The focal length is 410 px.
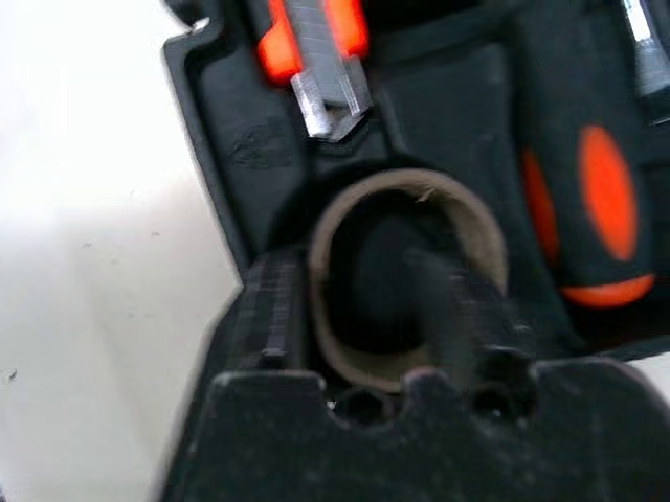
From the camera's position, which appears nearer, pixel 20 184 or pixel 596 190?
pixel 596 190

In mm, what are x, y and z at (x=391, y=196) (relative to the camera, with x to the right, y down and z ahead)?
(16, -14, 109)

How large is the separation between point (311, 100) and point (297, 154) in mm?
13

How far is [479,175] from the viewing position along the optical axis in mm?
104

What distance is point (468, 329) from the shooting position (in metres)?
0.07

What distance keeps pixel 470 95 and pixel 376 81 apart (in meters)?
0.02

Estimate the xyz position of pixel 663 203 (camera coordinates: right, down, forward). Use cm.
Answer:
(8.4, -1.1, 10.3)

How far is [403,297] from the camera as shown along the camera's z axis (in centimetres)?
11.0

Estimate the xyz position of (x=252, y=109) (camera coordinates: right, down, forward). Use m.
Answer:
(-0.019, -0.033, 0.099)

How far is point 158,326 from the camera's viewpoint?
12.0cm

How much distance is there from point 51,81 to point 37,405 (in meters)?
0.10

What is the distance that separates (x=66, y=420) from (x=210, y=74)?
0.11m

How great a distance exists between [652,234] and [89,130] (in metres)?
0.16

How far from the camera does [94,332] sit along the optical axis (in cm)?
12.0

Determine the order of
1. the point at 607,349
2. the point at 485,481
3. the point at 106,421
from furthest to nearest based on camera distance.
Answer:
the point at 106,421 → the point at 607,349 → the point at 485,481

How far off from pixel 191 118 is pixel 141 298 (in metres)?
0.06

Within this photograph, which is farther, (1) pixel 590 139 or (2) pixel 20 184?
(2) pixel 20 184

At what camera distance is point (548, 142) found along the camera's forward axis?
0.10 meters

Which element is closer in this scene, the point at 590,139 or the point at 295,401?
the point at 295,401

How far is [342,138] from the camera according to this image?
10.1cm

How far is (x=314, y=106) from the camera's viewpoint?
0.326 ft

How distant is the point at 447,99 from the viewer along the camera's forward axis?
0.10 m

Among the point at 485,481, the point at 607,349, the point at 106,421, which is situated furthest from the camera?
the point at 106,421
